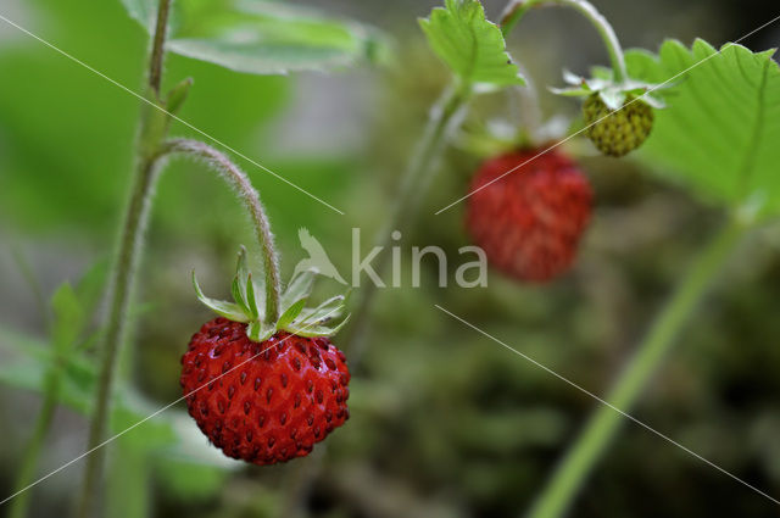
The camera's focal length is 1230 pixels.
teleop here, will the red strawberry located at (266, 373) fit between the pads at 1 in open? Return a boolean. true
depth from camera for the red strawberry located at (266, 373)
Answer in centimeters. 8.8 cm
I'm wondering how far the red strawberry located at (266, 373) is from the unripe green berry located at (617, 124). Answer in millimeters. 32 mm
